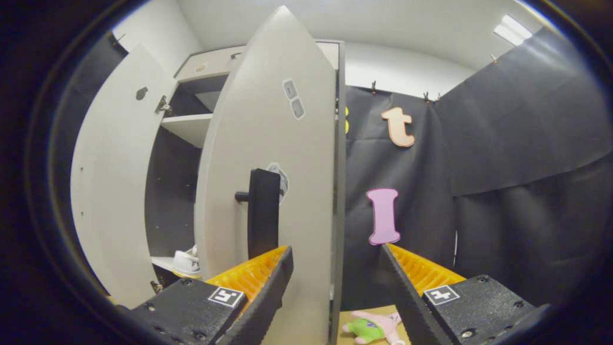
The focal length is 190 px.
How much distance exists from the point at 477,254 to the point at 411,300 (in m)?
0.987

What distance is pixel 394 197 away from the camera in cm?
91.2

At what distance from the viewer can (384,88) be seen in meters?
1.053

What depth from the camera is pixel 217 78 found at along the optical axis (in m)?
0.445

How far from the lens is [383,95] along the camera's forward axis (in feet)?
3.437

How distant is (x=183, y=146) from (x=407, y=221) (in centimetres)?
108.5

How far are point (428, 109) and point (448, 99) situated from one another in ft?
0.552

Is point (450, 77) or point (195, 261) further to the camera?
point (450, 77)

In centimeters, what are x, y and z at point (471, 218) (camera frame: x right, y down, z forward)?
(80.5, 26.4, 64.3)

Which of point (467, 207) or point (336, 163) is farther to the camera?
point (467, 207)

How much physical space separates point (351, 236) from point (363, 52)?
147.5 cm

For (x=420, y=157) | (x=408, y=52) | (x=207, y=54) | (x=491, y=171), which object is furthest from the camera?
(x=408, y=52)

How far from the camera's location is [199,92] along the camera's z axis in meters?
0.508

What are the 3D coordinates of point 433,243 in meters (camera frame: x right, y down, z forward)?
(0.660, 0.435, 0.774)

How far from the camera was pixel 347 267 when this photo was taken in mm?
846

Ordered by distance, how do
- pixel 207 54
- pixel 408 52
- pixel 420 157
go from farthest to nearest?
pixel 408 52, pixel 420 157, pixel 207 54

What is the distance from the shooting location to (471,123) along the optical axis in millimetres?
661

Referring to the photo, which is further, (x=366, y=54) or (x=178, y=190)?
(x=366, y=54)

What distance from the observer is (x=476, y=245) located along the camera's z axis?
0.575 metres

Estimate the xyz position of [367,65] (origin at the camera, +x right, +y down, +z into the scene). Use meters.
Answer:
(0.414, -0.886, 1.116)

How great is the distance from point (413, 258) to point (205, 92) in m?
0.692

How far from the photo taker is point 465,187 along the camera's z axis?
2.298ft

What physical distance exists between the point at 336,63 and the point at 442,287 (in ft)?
1.844
